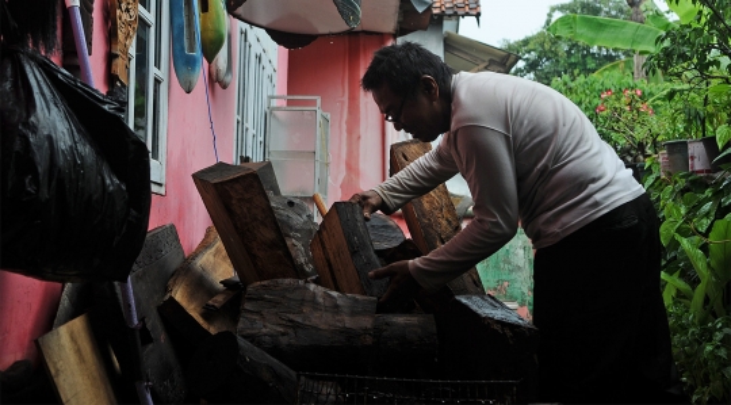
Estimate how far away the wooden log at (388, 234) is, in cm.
450.4
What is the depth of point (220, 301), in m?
3.842
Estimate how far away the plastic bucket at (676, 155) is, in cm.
797.9
